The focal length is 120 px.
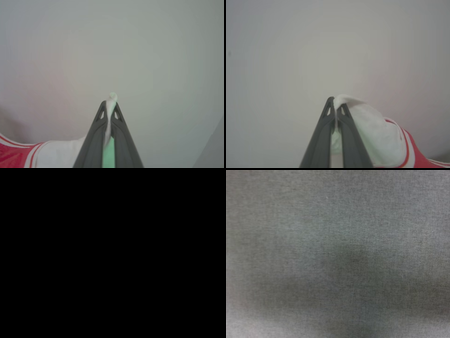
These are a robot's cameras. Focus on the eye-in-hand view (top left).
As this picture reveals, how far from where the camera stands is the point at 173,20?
191 mm

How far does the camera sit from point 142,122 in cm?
24.3

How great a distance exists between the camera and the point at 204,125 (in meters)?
0.226

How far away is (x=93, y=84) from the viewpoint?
236 millimetres

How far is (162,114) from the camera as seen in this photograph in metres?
0.232

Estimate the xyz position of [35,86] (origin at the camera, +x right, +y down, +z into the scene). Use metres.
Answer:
(-0.180, 0.007, 0.264)

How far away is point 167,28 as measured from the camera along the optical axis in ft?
0.638

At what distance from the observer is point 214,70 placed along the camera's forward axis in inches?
7.87

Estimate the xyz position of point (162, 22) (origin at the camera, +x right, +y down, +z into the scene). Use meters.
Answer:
(0.081, -0.099, 0.194)

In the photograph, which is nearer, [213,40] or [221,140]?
[213,40]

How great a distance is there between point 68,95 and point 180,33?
0.242 m

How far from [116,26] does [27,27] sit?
17.4 centimetres

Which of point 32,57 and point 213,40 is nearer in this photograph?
point 213,40

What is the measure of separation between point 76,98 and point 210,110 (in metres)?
0.270

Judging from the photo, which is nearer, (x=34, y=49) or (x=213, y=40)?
(x=213, y=40)

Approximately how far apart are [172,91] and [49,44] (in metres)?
0.254

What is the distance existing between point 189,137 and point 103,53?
9.86 inches

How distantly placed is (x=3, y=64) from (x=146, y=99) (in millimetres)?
335

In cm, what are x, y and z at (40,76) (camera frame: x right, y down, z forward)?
(-15.9, -1.7, 24.9)

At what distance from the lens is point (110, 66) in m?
0.222

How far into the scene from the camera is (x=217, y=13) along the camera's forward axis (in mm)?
180
